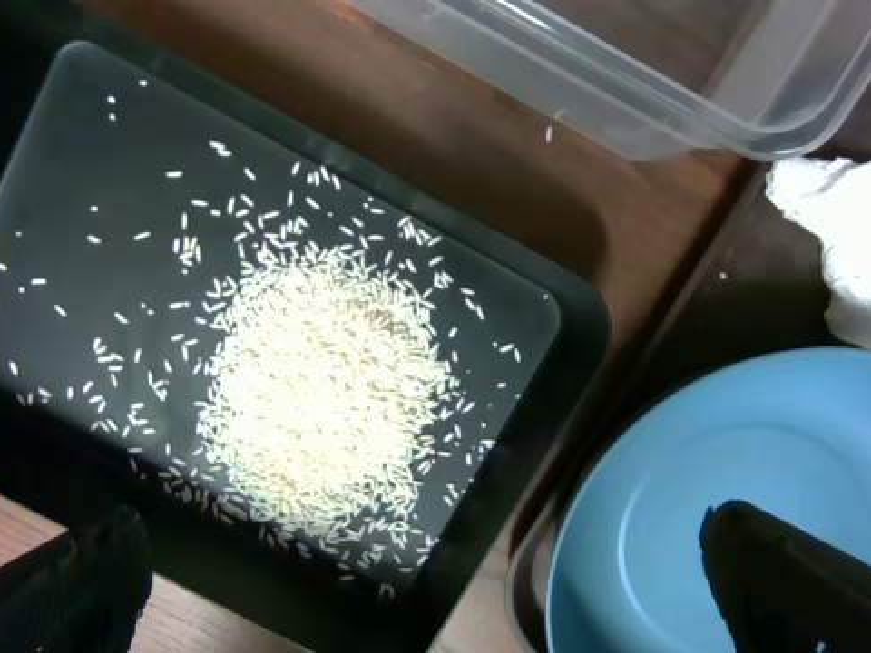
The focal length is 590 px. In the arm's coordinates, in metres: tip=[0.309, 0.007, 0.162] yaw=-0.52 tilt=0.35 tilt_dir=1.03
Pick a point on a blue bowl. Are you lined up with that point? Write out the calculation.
Blue bowl: at (839, 436)
Spot straight below the gripper: (417, 362)
Gap right in the image ≈ 0.186 m
Gap up in the image ≈ -0.031 m
Image right, in the arm's axes = (cos(yaw), sin(yaw)) = (cos(-0.52), sin(-0.52)) = (0.868, -0.497)
Image up, in the arm's axes = (-sin(yaw), cos(yaw)) = (0.497, 0.868)
Move = gap right × image right + gap up × image up = 0.186 × (0.868, -0.497) + (-0.031) × (0.497, 0.868) = (0.146, -0.119) m
Target = tip + move = (0.309, 0.007) + (0.146, -0.119) = (0.455, -0.112) m
Distance to move = √(0.146² + (-0.119)²) = 0.188 m
Lined up (within 0.02 m)? 0.188 ≥ 0.02, so no
